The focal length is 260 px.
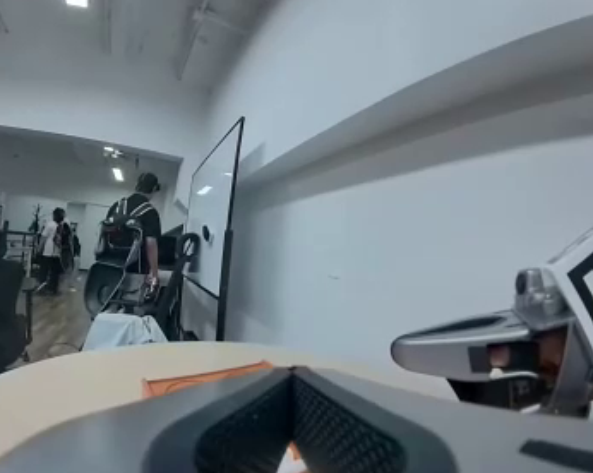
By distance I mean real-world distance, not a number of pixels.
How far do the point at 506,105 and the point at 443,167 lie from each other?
0.760 feet

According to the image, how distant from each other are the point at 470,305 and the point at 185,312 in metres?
3.04

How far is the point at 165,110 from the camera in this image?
9.100ft

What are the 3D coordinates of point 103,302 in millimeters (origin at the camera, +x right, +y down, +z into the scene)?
(-1439, 488, 1617)

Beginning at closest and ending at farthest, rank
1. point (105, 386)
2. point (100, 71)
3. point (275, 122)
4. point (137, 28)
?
point (105, 386) → point (275, 122) → point (137, 28) → point (100, 71)

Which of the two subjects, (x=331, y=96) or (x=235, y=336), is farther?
(x=235, y=336)

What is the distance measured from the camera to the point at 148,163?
4.34 m

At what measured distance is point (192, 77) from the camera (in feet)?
9.22

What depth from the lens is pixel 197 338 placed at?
2.40 meters

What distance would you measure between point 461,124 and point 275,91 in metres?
1.00

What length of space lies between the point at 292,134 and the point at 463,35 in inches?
28.33

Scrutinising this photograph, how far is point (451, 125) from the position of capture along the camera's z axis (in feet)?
2.09

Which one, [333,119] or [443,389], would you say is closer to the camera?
[443,389]

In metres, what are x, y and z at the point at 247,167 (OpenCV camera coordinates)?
(-0.278, -0.400, 1.438)

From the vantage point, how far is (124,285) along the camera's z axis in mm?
1672

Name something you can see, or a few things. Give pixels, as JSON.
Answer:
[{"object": "box", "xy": [209, 379]}]

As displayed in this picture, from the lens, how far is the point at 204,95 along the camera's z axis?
9.962 feet

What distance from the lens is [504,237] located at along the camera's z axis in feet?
1.65
